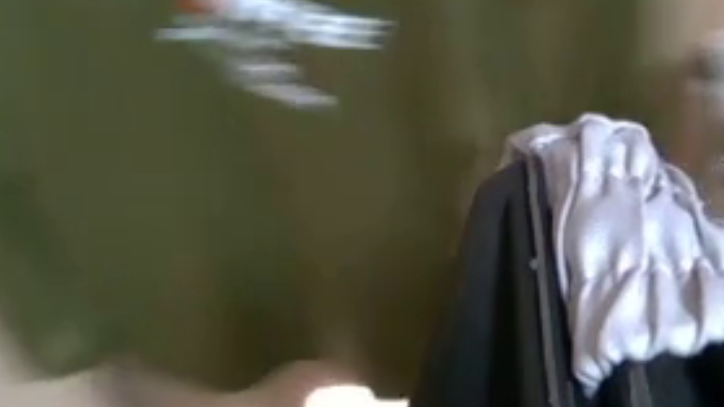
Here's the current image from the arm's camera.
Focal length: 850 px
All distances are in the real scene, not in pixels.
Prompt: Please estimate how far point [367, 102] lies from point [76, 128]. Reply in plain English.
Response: 17.1 centimetres

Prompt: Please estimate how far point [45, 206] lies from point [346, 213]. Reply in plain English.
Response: 18.9 centimetres

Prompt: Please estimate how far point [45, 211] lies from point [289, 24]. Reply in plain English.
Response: 22.3 centimetres

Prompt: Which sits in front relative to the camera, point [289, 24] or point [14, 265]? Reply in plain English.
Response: It's point [289, 24].

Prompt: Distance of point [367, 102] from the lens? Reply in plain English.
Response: It's 45.6 centimetres away.

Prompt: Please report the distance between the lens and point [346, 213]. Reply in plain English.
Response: It's roughly 51.5 centimetres from the lens.

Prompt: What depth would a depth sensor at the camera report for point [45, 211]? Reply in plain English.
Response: I'd say 55.8 centimetres.

